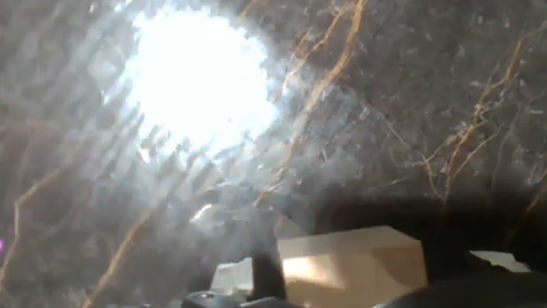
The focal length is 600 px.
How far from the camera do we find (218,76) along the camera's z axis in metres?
0.255

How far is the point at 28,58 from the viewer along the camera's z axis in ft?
0.826

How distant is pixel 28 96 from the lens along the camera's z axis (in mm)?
252

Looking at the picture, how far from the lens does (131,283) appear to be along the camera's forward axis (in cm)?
25.3

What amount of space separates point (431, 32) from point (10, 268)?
0.666ft

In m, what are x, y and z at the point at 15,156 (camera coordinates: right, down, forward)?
(-0.109, 0.001, 0.251)

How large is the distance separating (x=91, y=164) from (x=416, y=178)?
13.7 cm

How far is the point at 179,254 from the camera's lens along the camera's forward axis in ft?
0.832

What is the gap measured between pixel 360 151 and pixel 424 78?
0.136 feet

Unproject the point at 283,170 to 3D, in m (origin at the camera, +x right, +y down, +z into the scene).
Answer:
(0.004, 0.007, 0.255)

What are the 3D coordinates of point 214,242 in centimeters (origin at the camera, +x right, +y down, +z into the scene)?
(-2.5, 3.7, 25.4)

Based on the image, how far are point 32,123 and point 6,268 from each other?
0.062 metres

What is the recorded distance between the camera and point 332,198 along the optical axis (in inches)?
10.08

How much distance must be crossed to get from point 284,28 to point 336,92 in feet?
0.115

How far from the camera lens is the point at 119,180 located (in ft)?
0.829

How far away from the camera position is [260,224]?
25.5cm

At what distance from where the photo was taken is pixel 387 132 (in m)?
0.257

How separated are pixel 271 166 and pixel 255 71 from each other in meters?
0.041
